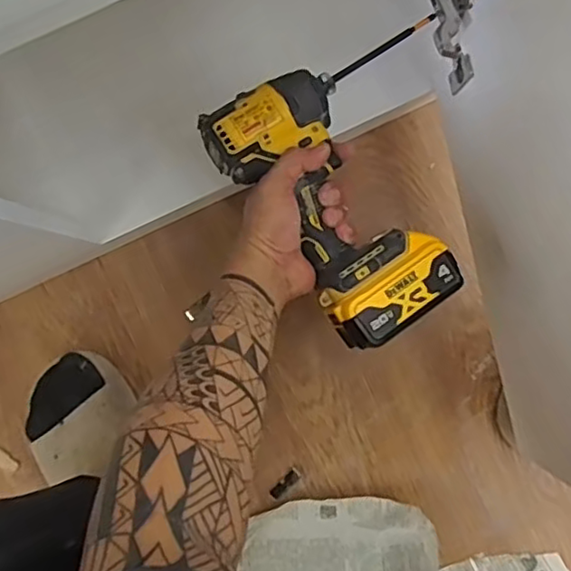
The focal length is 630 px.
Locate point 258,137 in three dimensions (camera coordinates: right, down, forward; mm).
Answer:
(-23, -128, 534)

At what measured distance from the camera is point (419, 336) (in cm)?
75.7

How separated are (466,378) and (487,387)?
0.087ft

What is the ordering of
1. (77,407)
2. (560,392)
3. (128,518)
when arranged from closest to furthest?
1. (128,518)
2. (560,392)
3. (77,407)

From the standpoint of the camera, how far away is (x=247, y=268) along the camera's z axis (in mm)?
504

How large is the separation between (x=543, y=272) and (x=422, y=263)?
0.104 m

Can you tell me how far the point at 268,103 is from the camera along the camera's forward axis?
1.748 ft

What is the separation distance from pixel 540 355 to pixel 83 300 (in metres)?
0.503

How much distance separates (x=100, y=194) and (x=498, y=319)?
0.452 meters

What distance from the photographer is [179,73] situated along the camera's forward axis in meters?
0.670

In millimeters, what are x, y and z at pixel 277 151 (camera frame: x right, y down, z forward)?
(-7, -117, 542)

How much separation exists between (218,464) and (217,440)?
15 mm

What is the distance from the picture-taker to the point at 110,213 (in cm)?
69.6

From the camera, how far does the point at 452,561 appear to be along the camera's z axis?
2.472 ft

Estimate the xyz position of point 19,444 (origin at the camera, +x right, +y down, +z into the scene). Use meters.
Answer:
(-0.315, 0.188, 0.748)

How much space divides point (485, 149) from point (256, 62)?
0.910ft

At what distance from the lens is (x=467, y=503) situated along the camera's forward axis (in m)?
0.758

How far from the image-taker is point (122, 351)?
29.69 inches

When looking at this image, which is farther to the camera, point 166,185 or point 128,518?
point 166,185

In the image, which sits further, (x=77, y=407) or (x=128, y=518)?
(x=77, y=407)

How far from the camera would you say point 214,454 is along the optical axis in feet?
1.244

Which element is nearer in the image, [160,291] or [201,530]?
[201,530]

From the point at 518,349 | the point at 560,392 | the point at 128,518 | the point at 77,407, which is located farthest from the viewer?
the point at 77,407
